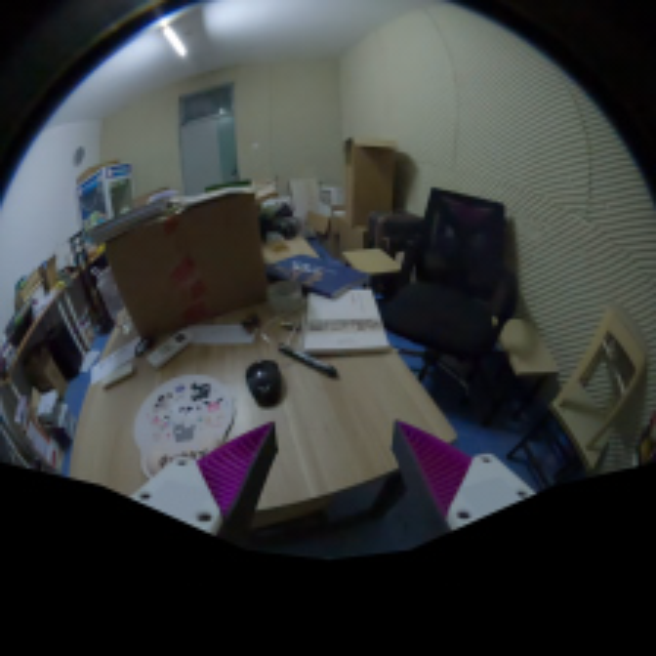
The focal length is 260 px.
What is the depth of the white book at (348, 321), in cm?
61.3
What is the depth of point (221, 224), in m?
0.549
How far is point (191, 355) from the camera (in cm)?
54.7
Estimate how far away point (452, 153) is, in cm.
131.8
